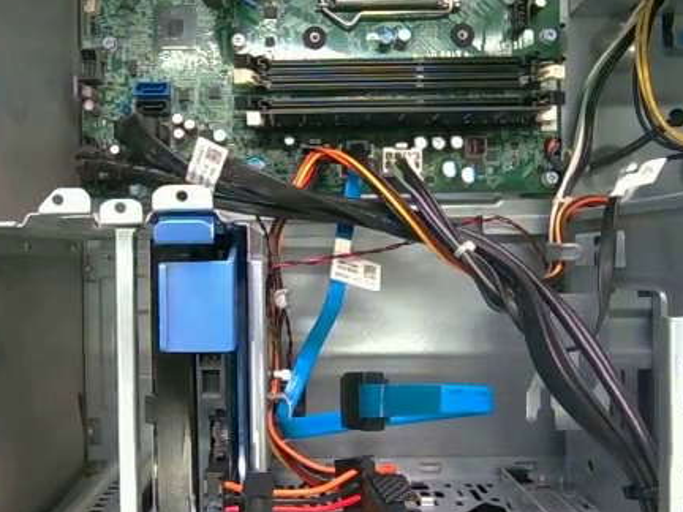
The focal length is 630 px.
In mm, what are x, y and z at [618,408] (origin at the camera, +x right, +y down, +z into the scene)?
(96, 53, 226)

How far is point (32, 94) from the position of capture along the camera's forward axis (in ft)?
0.831

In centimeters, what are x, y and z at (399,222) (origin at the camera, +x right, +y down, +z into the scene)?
(2.4, -1.5, 27.5)

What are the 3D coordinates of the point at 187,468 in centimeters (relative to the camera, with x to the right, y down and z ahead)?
(-4.6, 6.4, 18.3)

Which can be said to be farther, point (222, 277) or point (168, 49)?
point (168, 49)

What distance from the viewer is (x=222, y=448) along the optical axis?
0.184 meters

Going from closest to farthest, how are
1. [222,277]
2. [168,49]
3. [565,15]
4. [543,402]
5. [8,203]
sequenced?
[222,277], [8,203], [543,402], [168,49], [565,15]

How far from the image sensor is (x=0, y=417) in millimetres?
215

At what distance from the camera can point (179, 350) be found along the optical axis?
178mm

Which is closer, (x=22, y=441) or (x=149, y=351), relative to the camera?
(x=149, y=351)

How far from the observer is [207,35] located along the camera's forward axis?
0.317m

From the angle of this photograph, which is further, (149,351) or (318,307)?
(318,307)

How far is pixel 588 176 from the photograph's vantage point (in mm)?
339

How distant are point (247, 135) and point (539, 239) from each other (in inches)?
6.34

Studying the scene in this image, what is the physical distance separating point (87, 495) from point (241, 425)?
116 millimetres

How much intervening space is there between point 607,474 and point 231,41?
0.273 metres

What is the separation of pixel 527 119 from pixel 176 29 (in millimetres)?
181

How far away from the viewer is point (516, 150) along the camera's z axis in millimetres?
329

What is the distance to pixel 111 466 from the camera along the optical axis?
0.293 metres

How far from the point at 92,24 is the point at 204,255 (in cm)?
19.4

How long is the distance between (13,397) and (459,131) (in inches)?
9.37

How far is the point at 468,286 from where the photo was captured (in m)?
0.345

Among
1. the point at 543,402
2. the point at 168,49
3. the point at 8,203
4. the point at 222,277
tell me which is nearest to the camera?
the point at 222,277
